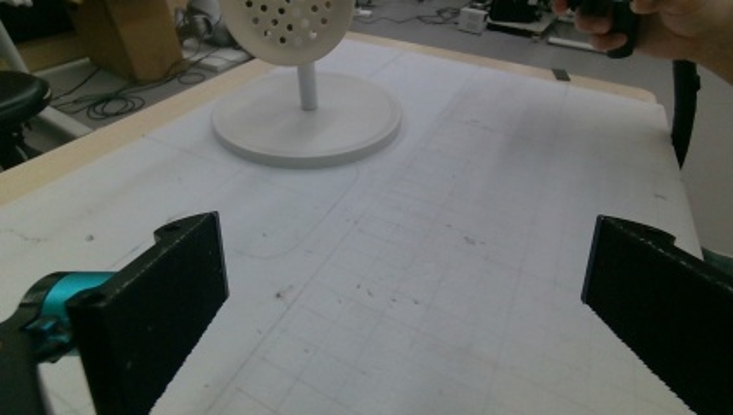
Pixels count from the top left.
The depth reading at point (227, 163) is 35.4 centimetres.
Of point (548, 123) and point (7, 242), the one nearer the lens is point (7, 242).
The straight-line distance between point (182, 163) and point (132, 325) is 32.7 centimetres.
